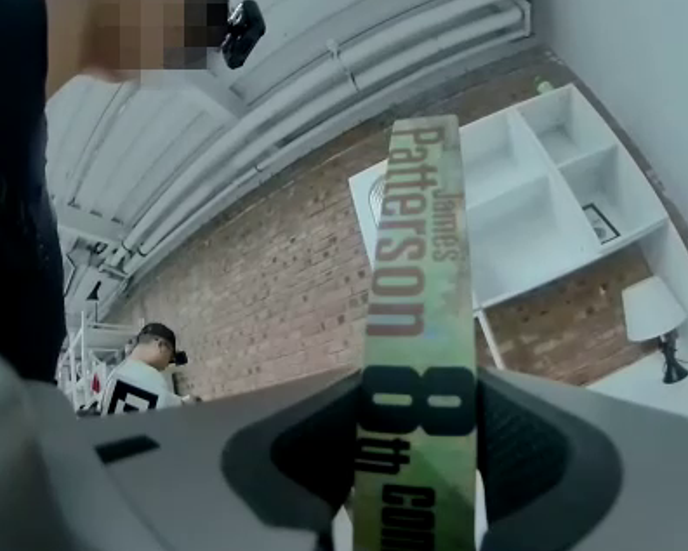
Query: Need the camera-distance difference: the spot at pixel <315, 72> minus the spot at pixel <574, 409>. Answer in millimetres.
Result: 1067 millimeters farther.
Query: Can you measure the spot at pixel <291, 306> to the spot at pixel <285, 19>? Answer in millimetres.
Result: Best guess: 1633 millimeters.
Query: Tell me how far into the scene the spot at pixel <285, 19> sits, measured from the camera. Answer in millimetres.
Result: Around 1115 millimeters.
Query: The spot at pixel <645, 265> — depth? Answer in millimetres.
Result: I'd estimate 602 millimeters.
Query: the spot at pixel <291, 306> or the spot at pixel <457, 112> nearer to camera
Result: It's the spot at pixel <457, 112>.
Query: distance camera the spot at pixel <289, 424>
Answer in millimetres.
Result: I'd say 69 millimeters.
